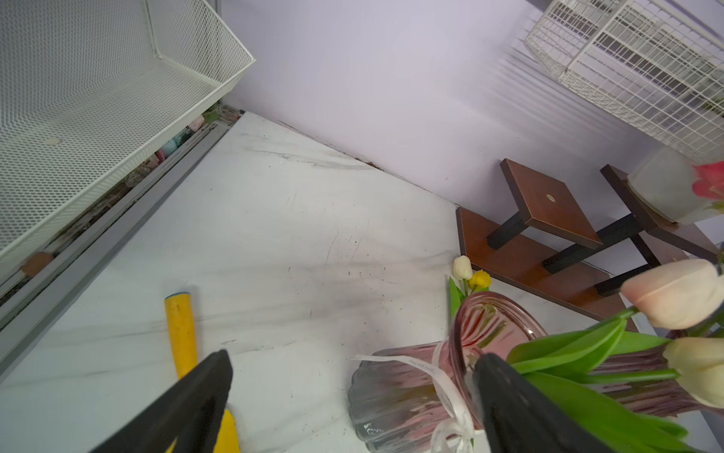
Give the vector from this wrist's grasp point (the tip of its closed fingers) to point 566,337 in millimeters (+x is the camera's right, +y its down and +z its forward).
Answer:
(147, 24, 82)

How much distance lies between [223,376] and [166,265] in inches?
12.36

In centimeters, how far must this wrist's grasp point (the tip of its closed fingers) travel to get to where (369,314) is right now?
30.9

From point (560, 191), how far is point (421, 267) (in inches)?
12.26

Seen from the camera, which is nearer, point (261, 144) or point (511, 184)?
point (511, 184)

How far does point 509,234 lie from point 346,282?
1.201ft

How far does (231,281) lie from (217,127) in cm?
33.5

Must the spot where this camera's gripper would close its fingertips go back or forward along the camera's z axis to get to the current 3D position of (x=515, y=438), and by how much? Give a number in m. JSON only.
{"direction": "back", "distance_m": 0.017}

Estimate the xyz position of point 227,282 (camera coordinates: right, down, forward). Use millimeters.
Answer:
(-175, 75, 346)

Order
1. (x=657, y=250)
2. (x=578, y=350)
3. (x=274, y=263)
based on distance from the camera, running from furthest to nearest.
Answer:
(x=657, y=250)
(x=274, y=263)
(x=578, y=350)

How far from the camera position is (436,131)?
526mm

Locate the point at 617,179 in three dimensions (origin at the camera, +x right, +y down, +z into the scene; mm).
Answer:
(467, -73, 454)

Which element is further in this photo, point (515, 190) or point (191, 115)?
point (515, 190)

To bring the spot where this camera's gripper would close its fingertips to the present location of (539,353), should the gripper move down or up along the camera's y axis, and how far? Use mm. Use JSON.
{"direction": "down", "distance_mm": 36}

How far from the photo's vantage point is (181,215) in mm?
375

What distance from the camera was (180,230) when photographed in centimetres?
36.2

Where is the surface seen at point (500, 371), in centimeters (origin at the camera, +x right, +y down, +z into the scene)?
(4.9, 4.7, 8.6)

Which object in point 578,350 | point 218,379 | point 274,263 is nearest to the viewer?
point 218,379

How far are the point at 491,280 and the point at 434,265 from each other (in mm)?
111

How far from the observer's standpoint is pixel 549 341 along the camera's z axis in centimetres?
18.2

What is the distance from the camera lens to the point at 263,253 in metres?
0.388

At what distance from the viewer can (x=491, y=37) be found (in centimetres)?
41.0

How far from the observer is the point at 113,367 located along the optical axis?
259 millimetres

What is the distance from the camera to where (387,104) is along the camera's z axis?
512mm

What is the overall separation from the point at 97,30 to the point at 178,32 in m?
0.083

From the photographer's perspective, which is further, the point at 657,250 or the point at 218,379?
the point at 657,250

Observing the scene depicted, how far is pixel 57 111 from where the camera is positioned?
0.815 ft
